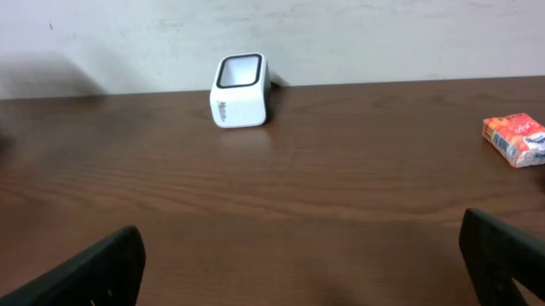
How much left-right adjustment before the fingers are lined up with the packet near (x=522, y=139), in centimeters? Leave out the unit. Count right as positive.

+26

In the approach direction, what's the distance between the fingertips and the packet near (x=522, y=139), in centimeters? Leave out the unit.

25

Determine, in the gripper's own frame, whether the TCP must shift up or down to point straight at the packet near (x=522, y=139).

down

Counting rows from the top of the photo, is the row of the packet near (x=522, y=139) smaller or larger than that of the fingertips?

smaller

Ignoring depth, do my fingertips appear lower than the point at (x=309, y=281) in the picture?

no

